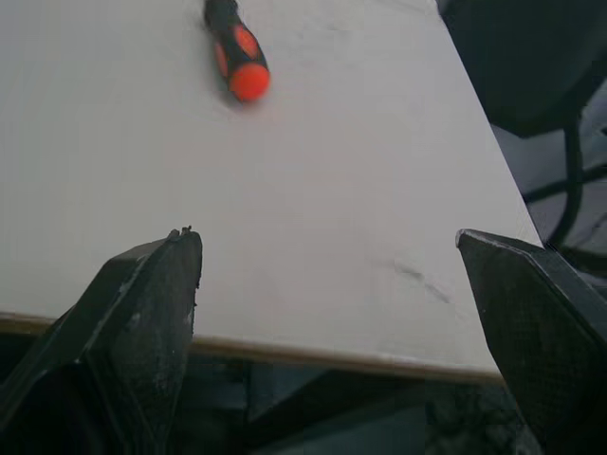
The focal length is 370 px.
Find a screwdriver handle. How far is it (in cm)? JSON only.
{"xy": [235, 49], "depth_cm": 22.3}
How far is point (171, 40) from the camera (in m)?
0.248
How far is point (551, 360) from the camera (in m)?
0.064
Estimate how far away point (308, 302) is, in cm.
16.0
